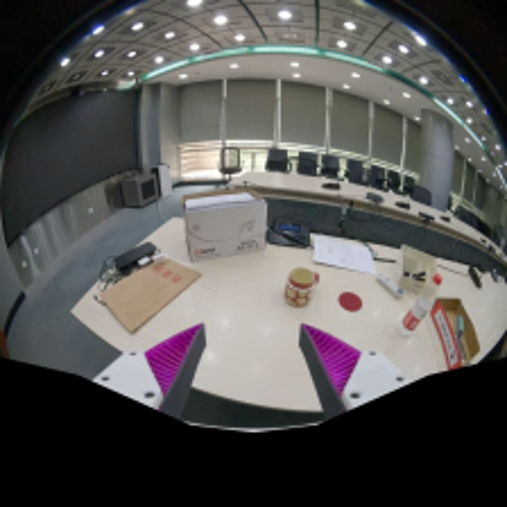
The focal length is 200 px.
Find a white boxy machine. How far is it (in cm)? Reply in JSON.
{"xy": [225, 222], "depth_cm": 72.0}
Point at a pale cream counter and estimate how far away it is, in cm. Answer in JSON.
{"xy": [238, 329], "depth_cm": 51.4}
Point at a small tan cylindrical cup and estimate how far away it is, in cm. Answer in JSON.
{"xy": [302, 286], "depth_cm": 54.6}
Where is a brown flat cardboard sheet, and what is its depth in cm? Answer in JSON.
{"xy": [150, 290], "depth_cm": 61.0}
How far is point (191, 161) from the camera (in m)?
4.852
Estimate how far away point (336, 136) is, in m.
4.347
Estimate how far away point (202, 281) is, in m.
0.676
